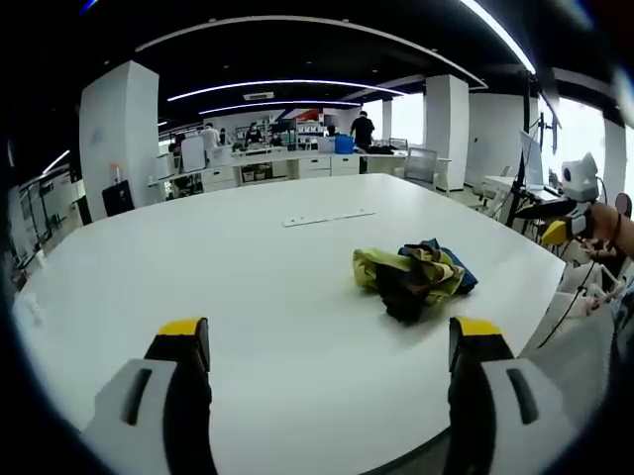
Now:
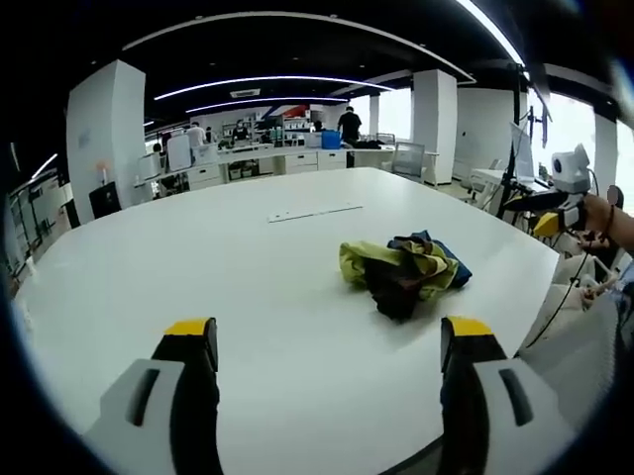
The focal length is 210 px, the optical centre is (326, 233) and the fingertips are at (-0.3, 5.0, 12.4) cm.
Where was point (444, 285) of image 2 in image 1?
[450, 291]
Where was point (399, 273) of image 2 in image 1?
[408, 279]
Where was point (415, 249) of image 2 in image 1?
[424, 257]
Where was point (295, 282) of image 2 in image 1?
[309, 285]
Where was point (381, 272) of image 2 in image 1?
[392, 278]
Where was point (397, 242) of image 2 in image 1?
[407, 250]
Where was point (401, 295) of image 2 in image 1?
[409, 300]
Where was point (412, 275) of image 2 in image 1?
[420, 281]
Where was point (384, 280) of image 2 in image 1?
[394, 285]
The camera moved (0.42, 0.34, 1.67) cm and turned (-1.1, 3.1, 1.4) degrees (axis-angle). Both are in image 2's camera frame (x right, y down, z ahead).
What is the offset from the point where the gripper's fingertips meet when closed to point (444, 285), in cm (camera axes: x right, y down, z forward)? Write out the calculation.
Match in image 1: (450, 291)
Lens distortion: too large to triangulate
Depth by eye ≈ 27.3 cm
Right of the camera ≈ 17.8 cm
Down from the camera ≈ 7.9 cm
Offset = (right, down, depth) − fingertips = (17.8, 7.9, 27.3) − (-0.3, 5.0, 12.4) = (18.1, 2.9, 14.9) cm
Between the fingers? no
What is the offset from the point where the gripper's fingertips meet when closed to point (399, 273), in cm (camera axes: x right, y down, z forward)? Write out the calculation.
Match in image 1: (408, 279)
Lens distortion: small
Without the rotation = (408, 279) rotated by (1.1, -3.1, -1.4) degrees = (396, 272)
Disparity in x = 396 − 399 = -3 px, too small to triangulate
Depth by eye ≈ 26.9 cm
Right of the camera ≈ 10.0 cm
Down from the camera ≈ 5.5 cm
Offset = (right, down, depth) − fingertips = (10.0, 5.5, 26.9) − (-0.3, 5.0, 12.4) = (10.3, 0.5, 14.5) cm
Between the fingers? no
